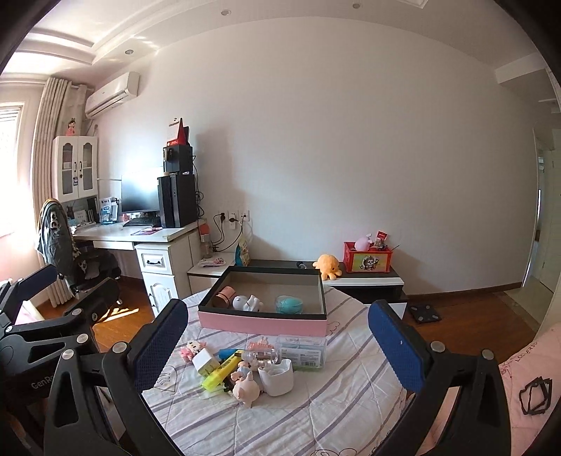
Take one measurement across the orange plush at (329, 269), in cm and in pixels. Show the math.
Real size ≈ 18.5 cm
Edge pixels: (320, 255), (336, 278)
Size in pixels = √((336 - 320)² + (278 - 255)²) = 28 px
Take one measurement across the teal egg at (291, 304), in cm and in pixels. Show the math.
Real size ≈ 6.5 cm
Edge pixels: (275, 304), (302, 304)
Size in pixels = 302 - 275 = 27 px
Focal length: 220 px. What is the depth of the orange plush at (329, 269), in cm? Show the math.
Distance = focal length × real size / size in pixels = 220 × 18.5 / 28 = 145.4 cm
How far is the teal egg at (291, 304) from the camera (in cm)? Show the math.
Distance = focal length × real size / size in pixels = 220 × 6.5 / 27 = 53.0 cm
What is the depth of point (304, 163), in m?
1.502
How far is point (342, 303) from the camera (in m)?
0.537
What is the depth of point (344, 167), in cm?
146.9
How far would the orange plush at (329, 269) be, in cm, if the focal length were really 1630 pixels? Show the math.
Distance = focal length × real size / size in pixels = 1630 × 18.5 / 28 = 1077.0 cm
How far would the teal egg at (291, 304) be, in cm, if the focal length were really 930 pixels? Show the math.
Distance = focal length × real size / size in pixels = 930 × 6.5 / 27 = 223.9 cm
